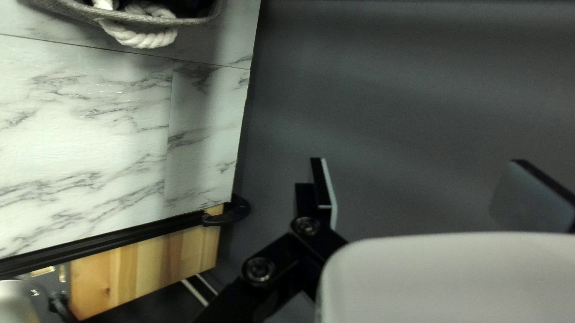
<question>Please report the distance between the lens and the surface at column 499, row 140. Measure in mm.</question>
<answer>375 mm</answer>
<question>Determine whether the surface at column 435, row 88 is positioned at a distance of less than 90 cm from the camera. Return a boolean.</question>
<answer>True</answer>
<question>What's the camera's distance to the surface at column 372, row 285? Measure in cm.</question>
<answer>6.8 cm</answer>
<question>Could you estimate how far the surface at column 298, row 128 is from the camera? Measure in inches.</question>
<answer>22.5 in</answer>
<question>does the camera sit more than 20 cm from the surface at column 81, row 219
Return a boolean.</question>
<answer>True</answer>
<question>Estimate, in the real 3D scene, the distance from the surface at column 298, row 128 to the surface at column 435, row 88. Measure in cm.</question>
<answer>23.5 cm</answer>
